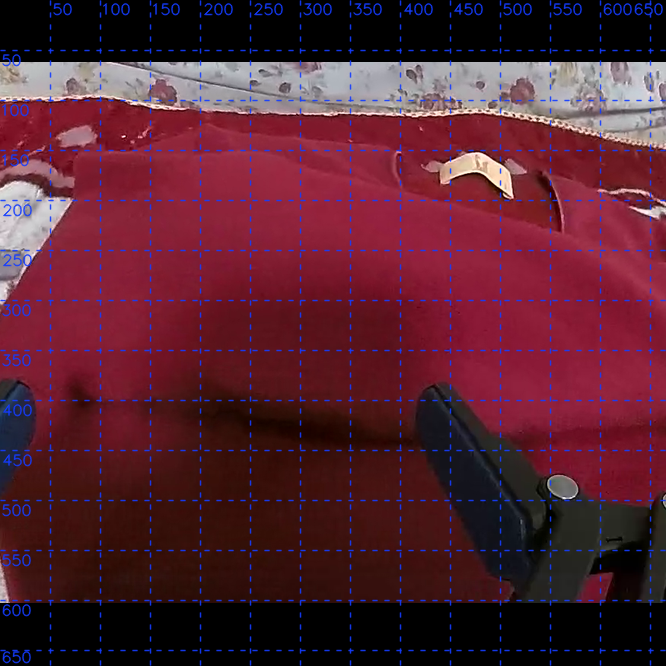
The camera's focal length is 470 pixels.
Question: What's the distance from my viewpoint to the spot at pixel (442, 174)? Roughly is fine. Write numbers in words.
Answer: Two hundred fifty-one millimetres

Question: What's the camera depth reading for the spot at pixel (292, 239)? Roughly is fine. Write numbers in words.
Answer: One hundred sixty-six millimetres

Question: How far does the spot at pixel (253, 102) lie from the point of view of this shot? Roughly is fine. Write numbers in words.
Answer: Three hundred twenty-two millimetres

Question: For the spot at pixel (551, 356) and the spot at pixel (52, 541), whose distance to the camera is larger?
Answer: The spot at pixel (551, 356)

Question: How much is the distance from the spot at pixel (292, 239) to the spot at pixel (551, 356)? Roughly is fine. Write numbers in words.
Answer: One hundred eighteen millimetres

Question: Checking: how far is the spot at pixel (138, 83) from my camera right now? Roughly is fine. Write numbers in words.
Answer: Three hundred one millimetres

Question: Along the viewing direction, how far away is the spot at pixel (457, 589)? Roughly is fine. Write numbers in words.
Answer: One hundred twenty millimetres

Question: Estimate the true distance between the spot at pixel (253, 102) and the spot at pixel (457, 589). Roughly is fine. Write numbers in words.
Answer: Three hundred thirty-four millimetres

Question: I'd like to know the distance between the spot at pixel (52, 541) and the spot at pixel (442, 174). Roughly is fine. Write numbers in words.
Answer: Two hundred fifty millimetres

